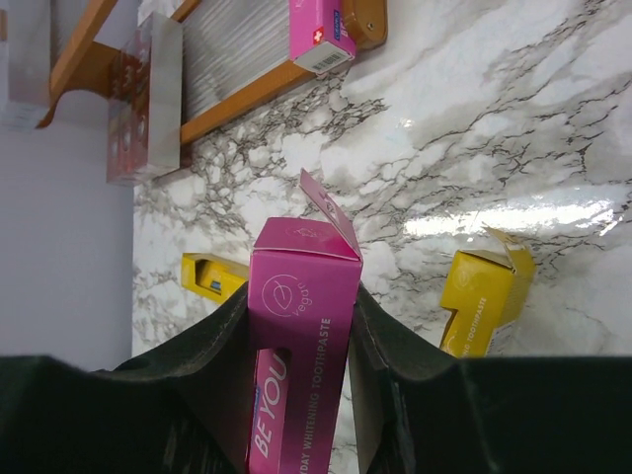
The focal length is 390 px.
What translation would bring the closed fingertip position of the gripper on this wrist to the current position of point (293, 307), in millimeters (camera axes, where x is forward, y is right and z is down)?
(-34, -1, 1)

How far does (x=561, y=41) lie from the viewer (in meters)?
0.208

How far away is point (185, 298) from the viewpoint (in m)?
0.530

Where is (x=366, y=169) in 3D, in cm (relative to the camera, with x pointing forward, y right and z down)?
(30.5, 3.8, -5.5)

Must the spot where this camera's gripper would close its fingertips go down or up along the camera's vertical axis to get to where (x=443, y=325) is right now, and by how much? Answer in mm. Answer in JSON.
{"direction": "down", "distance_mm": 37}

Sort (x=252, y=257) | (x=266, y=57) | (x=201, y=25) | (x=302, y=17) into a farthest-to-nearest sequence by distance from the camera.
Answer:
(x=201, y=25), (x=266, y=57), (x=302, y=17), (x=252, y=257)

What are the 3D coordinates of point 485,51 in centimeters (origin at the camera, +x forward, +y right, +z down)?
(23.8, 10.3, -11.6)

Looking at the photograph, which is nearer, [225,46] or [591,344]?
[591,344]

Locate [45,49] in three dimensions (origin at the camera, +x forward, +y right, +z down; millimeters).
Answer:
(434, -309, -215)

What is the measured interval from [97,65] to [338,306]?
25.57 inches

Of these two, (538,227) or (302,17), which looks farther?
(302,17)

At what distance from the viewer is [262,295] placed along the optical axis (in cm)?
11.4

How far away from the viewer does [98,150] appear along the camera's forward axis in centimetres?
67.6

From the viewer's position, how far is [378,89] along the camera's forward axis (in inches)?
11.71

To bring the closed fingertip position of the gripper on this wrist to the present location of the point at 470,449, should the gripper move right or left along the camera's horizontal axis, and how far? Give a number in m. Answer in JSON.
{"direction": "right", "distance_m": 0.021}

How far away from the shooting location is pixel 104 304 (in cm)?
68.1

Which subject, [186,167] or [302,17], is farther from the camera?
[186,167]

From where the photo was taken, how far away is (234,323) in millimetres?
100

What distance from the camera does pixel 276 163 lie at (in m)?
0.389

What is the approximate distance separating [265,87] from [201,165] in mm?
177

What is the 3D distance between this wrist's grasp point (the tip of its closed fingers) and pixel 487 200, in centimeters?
14.5

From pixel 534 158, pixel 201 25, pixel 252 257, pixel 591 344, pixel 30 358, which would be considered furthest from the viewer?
pixel 201 25

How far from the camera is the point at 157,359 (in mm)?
76

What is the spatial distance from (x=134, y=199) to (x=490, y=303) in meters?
0.644

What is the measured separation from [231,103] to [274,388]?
13.73 inches

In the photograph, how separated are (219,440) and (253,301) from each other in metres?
0.041

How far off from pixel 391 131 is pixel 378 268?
0.102 meters
